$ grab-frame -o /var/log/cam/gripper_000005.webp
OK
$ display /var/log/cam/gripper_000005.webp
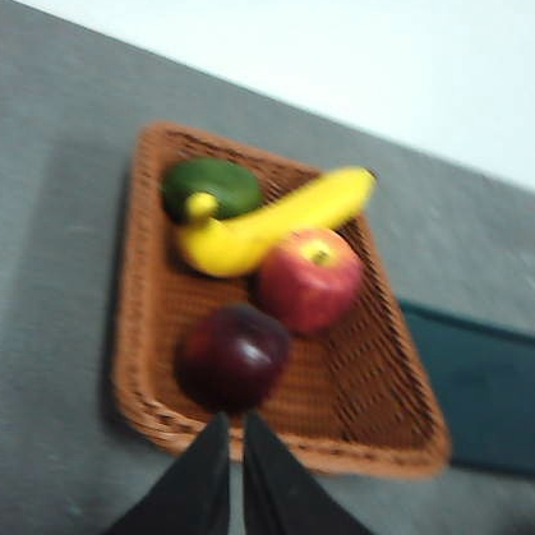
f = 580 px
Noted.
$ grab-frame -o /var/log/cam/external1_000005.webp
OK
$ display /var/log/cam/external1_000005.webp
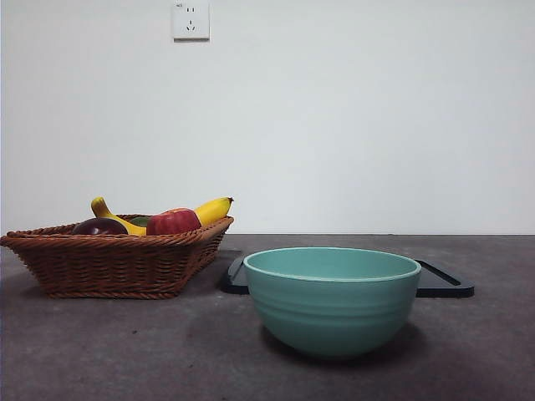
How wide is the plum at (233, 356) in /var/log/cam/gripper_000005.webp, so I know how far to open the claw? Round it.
Around 0.06 metres.
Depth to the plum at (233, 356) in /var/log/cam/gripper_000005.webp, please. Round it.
Around 0.32 metres.
